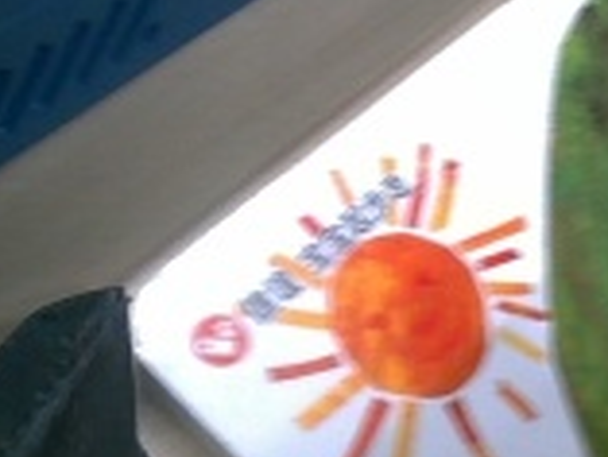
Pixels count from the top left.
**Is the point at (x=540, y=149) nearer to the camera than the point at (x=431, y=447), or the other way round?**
the point at (x=431, y=447)

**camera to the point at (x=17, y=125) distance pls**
approximately 112 mm

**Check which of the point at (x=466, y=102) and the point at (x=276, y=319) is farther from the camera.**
the point at (x=466, y=102)

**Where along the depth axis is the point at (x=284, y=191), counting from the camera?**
approximately 115 mm

